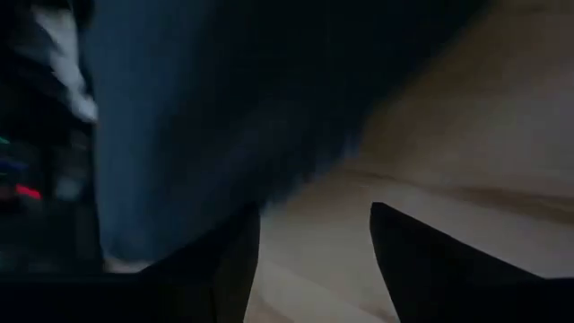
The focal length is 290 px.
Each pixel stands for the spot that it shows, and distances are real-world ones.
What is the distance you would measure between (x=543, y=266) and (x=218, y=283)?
0.15m

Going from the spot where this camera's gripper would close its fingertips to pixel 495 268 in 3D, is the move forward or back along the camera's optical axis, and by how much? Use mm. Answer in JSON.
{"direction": "back", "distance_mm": 51}

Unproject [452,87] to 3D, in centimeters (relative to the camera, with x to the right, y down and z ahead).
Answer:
(8.9, -4.0, 15.1)

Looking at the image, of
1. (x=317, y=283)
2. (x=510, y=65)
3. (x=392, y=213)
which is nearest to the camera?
(x=392, y=213)

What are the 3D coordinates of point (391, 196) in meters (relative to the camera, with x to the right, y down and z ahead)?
(0.066, 0.021, 0.177)

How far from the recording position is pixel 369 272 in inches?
7.44

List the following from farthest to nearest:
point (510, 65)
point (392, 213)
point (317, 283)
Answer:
point (317, 283) > point (510, 65) > point (392, 213)

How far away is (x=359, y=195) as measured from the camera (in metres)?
0.19

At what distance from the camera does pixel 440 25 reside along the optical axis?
5.93 inches

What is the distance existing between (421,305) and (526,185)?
103mm

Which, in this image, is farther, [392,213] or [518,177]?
[518,177]

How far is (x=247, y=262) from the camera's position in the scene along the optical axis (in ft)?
0.28

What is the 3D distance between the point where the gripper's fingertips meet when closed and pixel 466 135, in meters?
0.10

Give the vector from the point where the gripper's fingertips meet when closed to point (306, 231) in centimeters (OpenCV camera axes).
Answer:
(0.6, 3.4, 11.5)

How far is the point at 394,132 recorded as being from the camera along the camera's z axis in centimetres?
17.4

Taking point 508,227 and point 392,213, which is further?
point 508,227

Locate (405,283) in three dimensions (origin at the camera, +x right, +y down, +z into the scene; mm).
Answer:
(33, 33, 78)

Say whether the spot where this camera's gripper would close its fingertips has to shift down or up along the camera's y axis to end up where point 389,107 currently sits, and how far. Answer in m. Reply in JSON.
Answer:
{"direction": "up", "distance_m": 0.053}

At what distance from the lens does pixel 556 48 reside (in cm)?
12.4

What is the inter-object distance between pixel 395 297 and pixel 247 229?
4.7cm

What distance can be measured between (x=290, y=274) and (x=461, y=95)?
178 mm

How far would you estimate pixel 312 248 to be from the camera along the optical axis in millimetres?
221

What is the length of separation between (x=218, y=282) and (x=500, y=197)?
0.14m

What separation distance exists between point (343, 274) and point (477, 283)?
0.527 feet

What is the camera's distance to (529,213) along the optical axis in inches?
5.21

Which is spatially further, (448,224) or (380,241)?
(448,224)

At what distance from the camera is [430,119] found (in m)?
0.16
